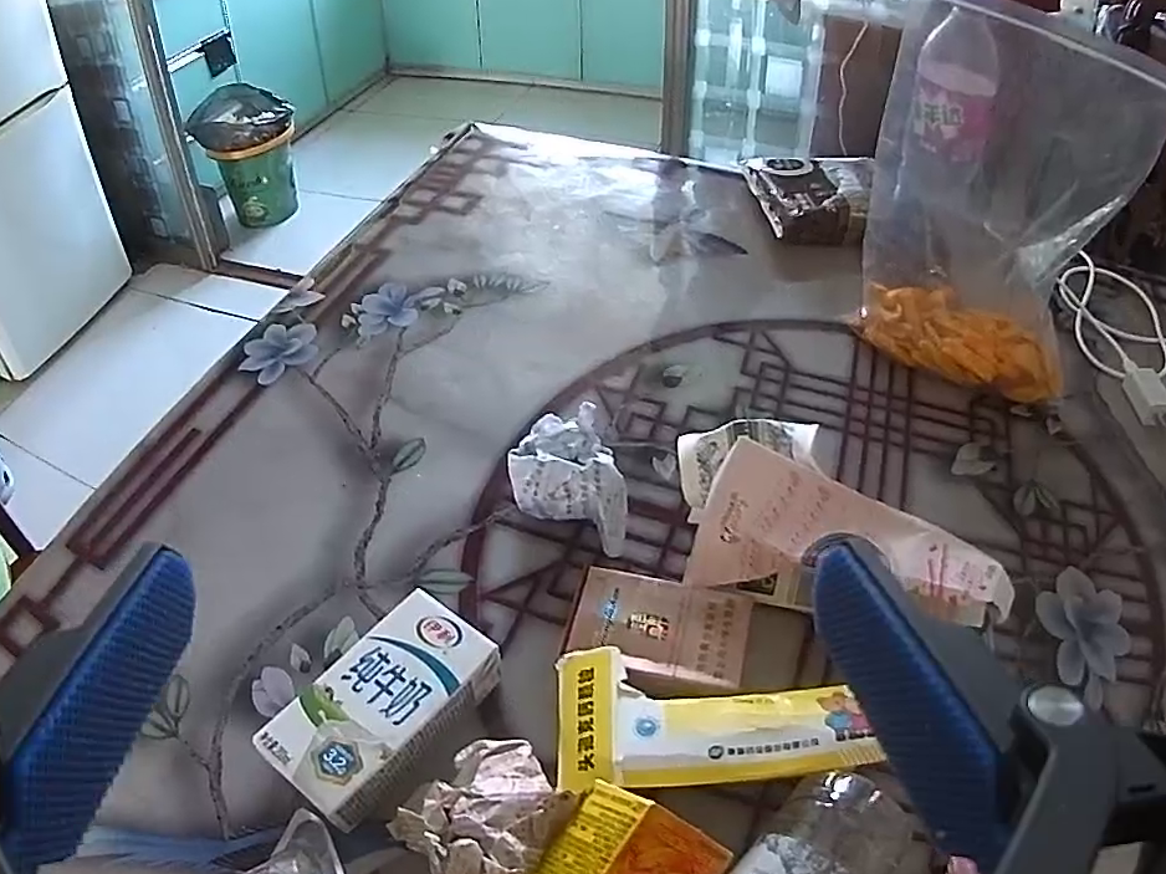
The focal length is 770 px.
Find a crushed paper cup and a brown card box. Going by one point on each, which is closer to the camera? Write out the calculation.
Crushed paper cup: pixel (562, 469), depth: about 39.4 cm
Brown card box: pixel (680, 637), depth: about 33.8 cm
Depths: 33.8 < 39.4
Closer: brown card box
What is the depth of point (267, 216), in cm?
213.3
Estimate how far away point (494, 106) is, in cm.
269.1
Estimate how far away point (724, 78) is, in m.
1.178
